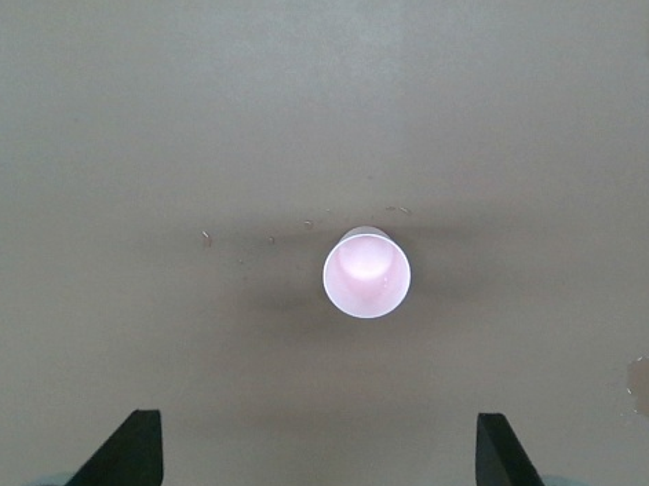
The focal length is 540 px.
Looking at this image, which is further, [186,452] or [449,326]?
[186,452]

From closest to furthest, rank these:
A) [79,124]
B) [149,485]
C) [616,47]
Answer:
[149,485] → [616,47] → [79,124]

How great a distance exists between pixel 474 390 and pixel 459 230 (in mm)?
180

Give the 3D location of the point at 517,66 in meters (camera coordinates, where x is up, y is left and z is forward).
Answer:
(0.170, -0.186, 0.498)

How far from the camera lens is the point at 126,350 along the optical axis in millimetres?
588

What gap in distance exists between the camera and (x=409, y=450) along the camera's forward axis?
601 millimetres

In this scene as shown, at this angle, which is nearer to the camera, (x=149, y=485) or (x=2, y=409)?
(x=149, y=485)

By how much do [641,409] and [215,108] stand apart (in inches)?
22.01

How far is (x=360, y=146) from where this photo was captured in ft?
1.721

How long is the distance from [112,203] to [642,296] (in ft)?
1.836

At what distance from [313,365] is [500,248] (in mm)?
234

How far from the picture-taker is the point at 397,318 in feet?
1.855

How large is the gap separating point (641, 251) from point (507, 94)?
0.217 metres

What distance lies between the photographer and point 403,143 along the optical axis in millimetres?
522

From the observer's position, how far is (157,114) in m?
0.527

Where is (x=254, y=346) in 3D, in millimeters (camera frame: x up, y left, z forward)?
(-110, 74, 580)

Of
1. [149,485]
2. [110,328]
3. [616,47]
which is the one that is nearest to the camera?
[149,485]

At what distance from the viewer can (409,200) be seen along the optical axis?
535 mm

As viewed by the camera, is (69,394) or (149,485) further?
(69,394)

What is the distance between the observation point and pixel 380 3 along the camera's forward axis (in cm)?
49.2

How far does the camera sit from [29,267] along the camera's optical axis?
0.572m

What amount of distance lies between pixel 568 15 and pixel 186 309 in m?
0.481

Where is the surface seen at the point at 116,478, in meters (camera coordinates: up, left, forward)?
(-0.054, 0.048, 0.127)
